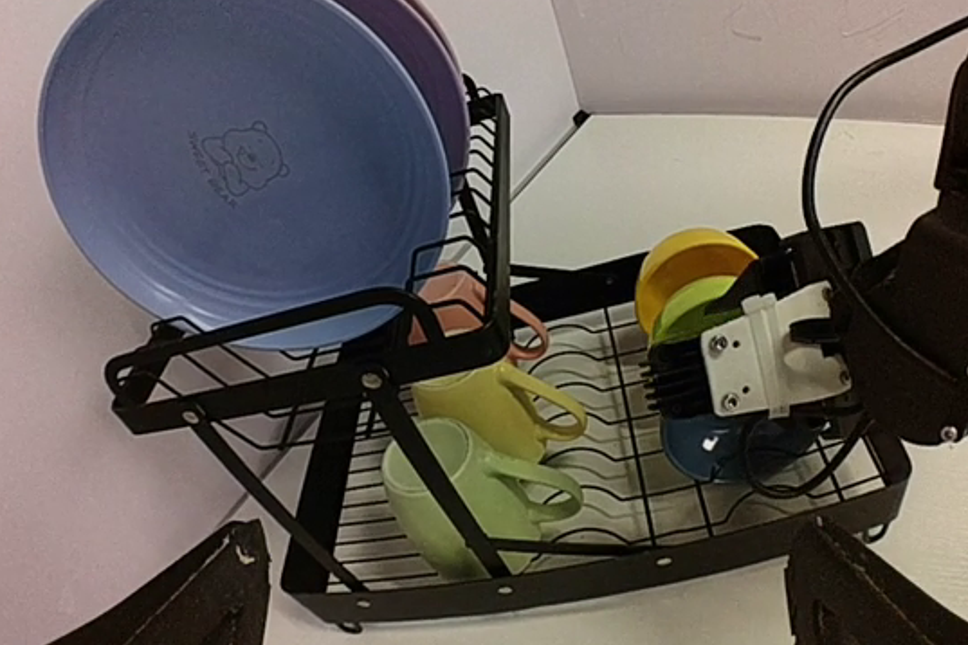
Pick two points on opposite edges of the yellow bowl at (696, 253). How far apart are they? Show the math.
Actual size ≈ 9.2 cm
Edges: (635, 300), (733, 236)
Size in the image = √((733 − 635)² + (300 − 236)²) = 117 px
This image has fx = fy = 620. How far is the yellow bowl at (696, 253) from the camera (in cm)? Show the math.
Distance = focal length × actual size ÷ size in the image = 620 × 9.2 ÷ 117 = 48.8 cm
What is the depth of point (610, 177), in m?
0.81
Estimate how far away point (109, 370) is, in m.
0.24
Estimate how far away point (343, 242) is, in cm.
27.8
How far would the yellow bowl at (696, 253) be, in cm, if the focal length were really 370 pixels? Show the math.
Distance = focal length × actual size ÷ size in the image = 370 × 9.2 ÷ 117 = 29.1 cm
